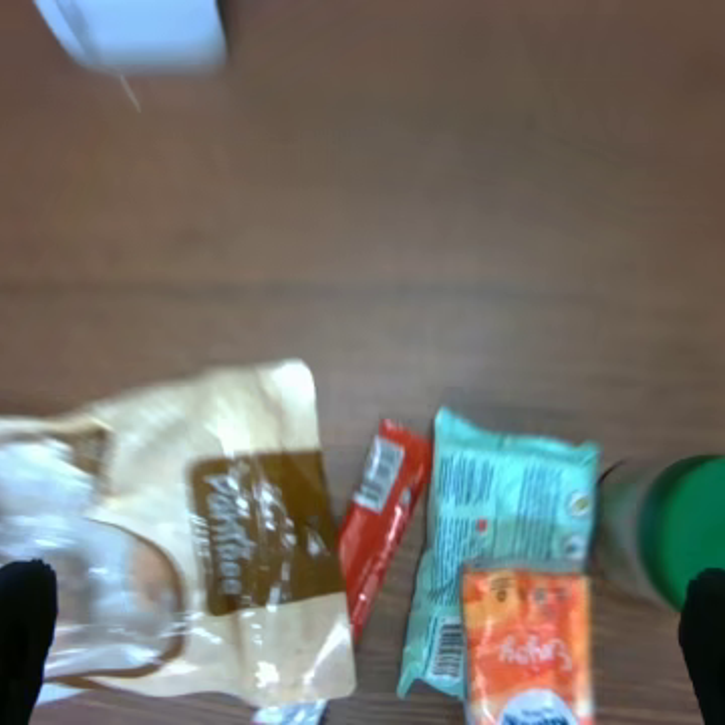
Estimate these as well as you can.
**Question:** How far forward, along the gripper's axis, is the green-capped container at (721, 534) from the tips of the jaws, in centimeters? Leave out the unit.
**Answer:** 12.2

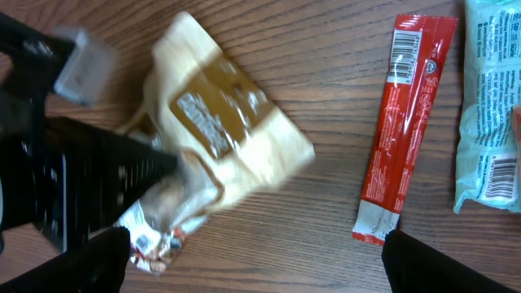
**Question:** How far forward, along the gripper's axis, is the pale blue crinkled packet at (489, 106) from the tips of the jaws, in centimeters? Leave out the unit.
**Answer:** 6.6

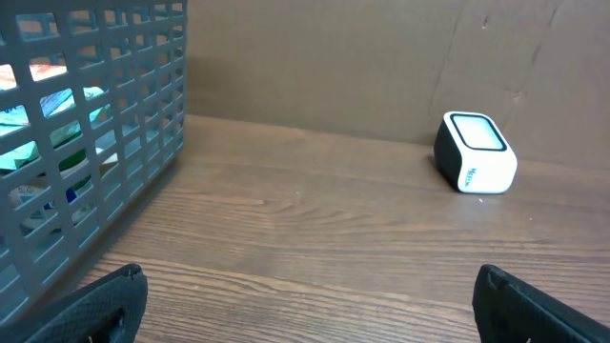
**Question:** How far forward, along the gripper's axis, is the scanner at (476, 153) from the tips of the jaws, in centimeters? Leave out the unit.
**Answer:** 34.7

